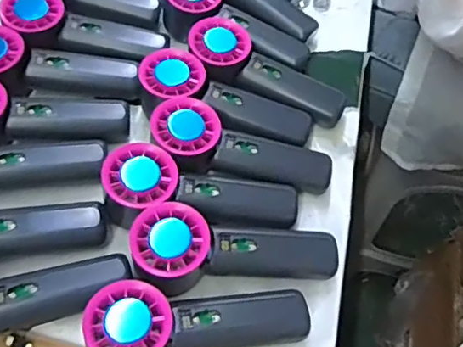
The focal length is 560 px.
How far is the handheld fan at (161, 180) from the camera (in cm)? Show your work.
Edges: (101, 188), (293, 189)
Real span ≈ 15.3 cm
Span in the image = √((293 − 101)² + (189 − 188)²) = 192 px
Distance from the camera = focal length × real span / span in the image = 560 × 15.3 / 192 = 44.6 cm
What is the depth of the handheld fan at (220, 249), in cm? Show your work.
Edges: (129, 259), (332, 237)
Real span ≈ 15.7 cm
Span in the image = √((332 − 129)² + (259 − 237)²) = 204 px
Distance from the camera = focal length × real span / span in the image = 560 × 15.7 / 204 = 43.1 cm
